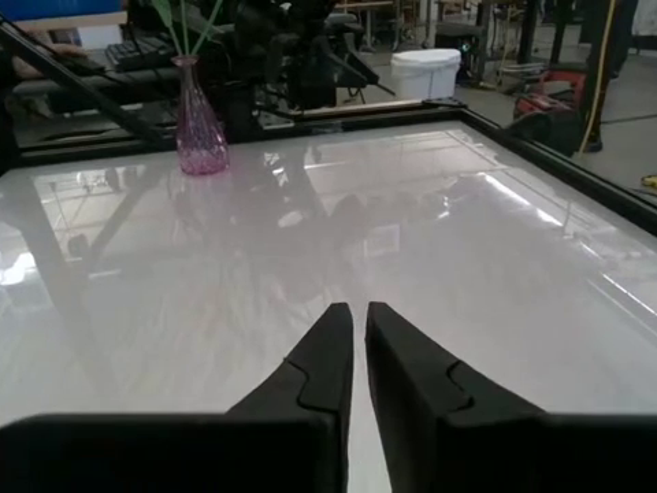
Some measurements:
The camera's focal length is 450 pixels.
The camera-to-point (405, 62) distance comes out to 305.5 cm.
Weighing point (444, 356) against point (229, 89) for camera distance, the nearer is point (444, 356).
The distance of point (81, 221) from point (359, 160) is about 36.1 cm.
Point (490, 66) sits 425.2 cm from the camera.
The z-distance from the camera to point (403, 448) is 7.2 cm.
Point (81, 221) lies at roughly 50.0 cm from the camera.
